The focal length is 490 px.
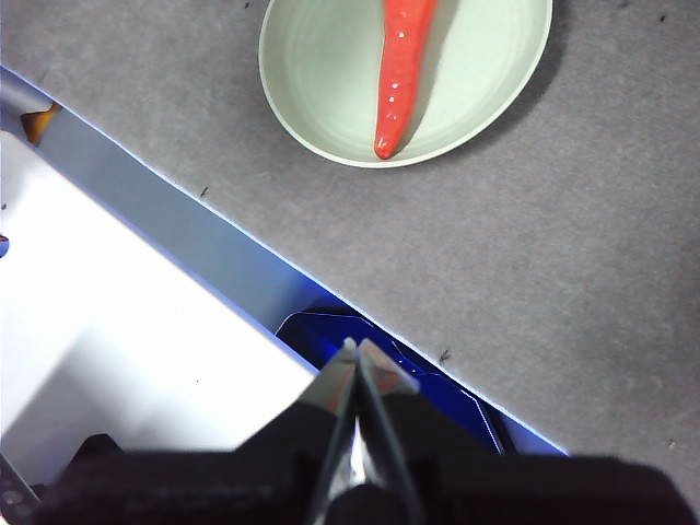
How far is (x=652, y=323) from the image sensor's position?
10.88 inches

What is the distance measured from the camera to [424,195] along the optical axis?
1.089 feet

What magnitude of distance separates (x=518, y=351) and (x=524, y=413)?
0.036 metres

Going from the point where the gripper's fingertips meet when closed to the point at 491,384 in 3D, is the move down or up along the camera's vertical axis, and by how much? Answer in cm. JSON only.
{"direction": "down", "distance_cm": 4.8}

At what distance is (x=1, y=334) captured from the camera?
0.415 metres

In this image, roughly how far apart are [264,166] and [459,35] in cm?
16.8

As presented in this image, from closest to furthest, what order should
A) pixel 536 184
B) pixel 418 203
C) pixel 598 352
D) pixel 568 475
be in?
pixel 568 475 → pixel 598 352 → pixel 536 184 → pixel 418 203

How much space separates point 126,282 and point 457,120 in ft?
0.912

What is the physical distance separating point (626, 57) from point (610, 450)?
23.5 cm

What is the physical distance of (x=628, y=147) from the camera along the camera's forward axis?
0.297 m

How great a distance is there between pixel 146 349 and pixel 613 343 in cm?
31.7

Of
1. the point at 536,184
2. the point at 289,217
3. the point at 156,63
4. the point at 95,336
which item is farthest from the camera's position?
the point at 156,63

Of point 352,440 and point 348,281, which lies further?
point 348,281

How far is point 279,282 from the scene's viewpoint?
1.197 m

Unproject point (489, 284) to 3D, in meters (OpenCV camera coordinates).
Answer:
(0.081, 0.015, 0.307)

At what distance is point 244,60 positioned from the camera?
398 millimetres

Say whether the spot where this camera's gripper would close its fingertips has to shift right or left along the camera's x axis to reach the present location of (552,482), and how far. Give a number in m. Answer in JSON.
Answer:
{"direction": "right", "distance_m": 0.021}

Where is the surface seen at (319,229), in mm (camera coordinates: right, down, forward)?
(-28, -23, 350)

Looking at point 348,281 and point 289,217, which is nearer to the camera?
point 348,281

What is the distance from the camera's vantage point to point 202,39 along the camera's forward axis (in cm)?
41.5

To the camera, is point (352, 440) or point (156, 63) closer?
point (352, 440)

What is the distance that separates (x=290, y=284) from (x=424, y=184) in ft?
2.904

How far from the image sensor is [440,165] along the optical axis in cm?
33.3

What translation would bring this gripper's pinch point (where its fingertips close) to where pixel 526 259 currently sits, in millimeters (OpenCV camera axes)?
(103, -27, 169)

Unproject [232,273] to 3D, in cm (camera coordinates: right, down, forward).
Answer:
(-31.9, 3.3, 124.4)

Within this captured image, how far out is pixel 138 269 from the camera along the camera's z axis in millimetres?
388

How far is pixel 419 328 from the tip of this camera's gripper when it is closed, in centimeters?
18.6
